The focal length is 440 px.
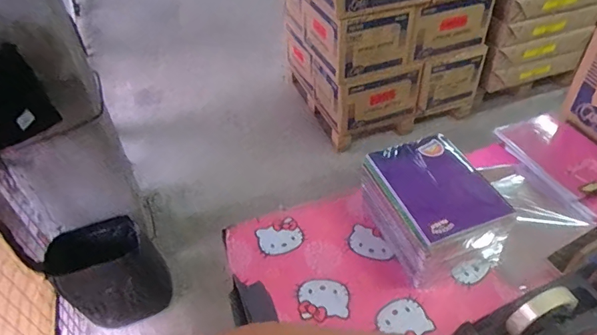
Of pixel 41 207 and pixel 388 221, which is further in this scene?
pixel 41 207

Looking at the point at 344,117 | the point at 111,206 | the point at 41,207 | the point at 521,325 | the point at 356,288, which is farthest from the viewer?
the point at 344,117

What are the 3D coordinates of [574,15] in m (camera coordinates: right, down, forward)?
(1.425, -0.784, 2.283)

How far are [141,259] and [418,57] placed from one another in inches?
60.52

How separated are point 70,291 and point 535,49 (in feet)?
8.00

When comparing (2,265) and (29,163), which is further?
(29,163)

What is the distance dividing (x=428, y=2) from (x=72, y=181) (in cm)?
158.3

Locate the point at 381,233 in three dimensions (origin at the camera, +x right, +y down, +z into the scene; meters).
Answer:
(0.149, 0.119, 0.794)

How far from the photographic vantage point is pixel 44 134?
4.250 ft

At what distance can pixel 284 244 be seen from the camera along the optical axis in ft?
2.58

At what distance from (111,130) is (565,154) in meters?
1.32

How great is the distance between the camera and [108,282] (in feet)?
4.89

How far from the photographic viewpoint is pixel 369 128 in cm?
231.2

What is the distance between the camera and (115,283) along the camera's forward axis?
150.0cm

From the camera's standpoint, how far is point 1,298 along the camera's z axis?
115.3 centimetres

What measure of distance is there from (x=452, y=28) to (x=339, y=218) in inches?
62.62

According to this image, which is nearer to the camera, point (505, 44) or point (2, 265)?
point (2, 265)

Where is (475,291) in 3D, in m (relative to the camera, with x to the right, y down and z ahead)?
(0.285, 0.200, 0.711)

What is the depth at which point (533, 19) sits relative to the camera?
2223mm

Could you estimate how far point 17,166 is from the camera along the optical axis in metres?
1.36

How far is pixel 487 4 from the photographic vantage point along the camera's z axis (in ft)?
6.73

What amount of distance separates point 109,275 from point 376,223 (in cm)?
105.6

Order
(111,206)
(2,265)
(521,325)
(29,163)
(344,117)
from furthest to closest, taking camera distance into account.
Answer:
(344,117)
(111,206)
(29,163)
(2,265)
(521,325)
